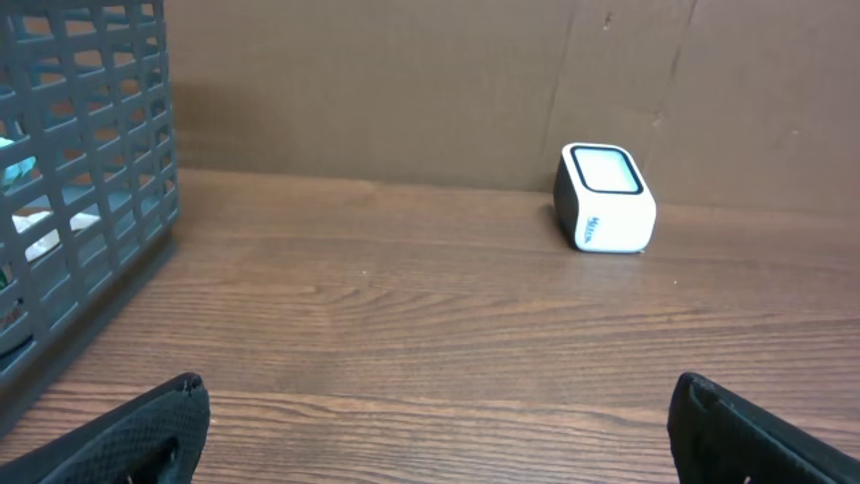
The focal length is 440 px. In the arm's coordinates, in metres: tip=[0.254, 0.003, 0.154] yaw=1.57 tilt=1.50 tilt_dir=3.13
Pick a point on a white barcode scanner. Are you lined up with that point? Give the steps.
White barcode scanner: pixel (605, 200)
Where the gripper would land if lowered straight down: below the picture
Error right in the picture ≈ 0.198 m
Error up in the picture ≈ 0.361 m
Picture right, in the arm's axes = (cos(yaw), sin(yaw)) = (cos(1.57), sin(1.57)) = (0.001, 1.000)
Picture up, in the arm's axes = (-sin(yaw), cos(yaw)) = (-1.000, 0.001)
Move = error right · picture right + error up · picture up = 0.198 · (0.001, 1.000) + 0.361 · (-1.000, 0.001) = (-0.361, 0.198) m
Goal = tip + move = (0.254, 0.003) + (-0.361, 0.198) = (-0.107, 0.201) m
Distance to move = √((-0.361)² + 0.198²) = 0.412 m
Lined up (within 0.02 m)? 0.412 ≥ 0.02, so no
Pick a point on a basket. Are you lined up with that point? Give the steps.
Basket: pixel (85, 86)
Where the gripper would land if lowered straight down: below the picture
Error right in the picture ≈ -0.211 m
Error up in the picture ≈ 0.209 m
Picture right, in the arm's axes = (cos(yaw), sin(yaw)) = (cos(1.57), sin(1.57)) = (0.001, 1.000)
Picture up, in the arm's axes = (-sin(yaw), cos(yaw)) = (-1.000, 0.001)
Move = error right · picture right + error up · picture up = -0.211 · (0.001, 1.000) + 0.209 · (-1.000, 0.001) = (-0.209, -0.211) m
Goal = tip + move = (0.254, 0.003) + (-0.209, -0.211) = (0.045, -0.208) m
Distance to move = √((-0.209)² + (-0.211)²) = 0.297 m
Lined up (within 0.02 m)? 0.297 ≥ 0.02, so no
